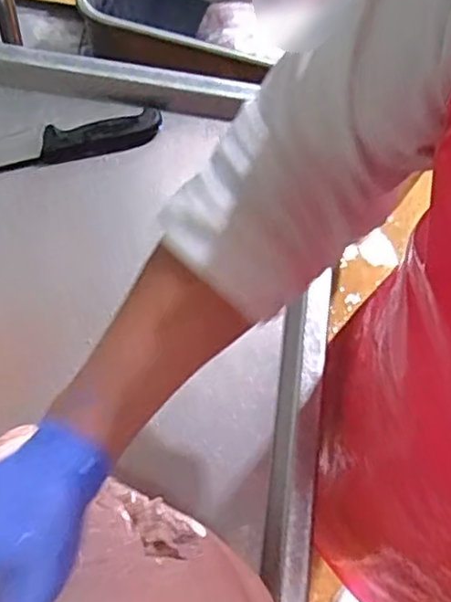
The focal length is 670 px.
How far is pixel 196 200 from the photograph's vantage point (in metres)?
0.409

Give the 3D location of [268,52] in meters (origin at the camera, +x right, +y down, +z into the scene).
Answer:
(0.080, -0.463, 1.212)

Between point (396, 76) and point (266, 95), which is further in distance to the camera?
point (266, 95)

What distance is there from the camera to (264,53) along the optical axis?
1.211 m

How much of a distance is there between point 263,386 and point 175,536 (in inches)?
7.57

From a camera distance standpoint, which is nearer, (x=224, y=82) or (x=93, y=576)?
(x=93, y=576)

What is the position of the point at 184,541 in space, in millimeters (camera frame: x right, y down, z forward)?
(-30, 176, 502)

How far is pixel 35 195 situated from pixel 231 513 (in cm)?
39.6

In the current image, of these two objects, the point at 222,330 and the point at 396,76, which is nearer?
the point at 396,76

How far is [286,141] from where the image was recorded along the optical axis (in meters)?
0.384

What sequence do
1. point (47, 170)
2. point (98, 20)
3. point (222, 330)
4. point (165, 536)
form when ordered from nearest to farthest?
point (222, 330) < point (165, 536) < point (47, 170) < point (98, 20)

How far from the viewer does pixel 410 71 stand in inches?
12.71

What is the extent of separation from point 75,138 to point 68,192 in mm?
61

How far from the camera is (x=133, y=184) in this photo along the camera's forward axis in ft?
2.466

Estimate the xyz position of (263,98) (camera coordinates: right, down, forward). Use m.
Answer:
(0.022, -0.122, 0.392)

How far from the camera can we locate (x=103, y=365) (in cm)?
41.2

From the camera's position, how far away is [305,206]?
0.405 m

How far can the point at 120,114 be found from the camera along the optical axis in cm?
74.0

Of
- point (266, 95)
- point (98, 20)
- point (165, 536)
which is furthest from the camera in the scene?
point (98, 20)

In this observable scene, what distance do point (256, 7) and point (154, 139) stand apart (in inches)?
23.65

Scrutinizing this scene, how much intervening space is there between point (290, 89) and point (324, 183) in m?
0.059

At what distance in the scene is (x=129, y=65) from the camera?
2.461ft

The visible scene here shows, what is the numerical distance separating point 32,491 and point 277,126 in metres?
0.259
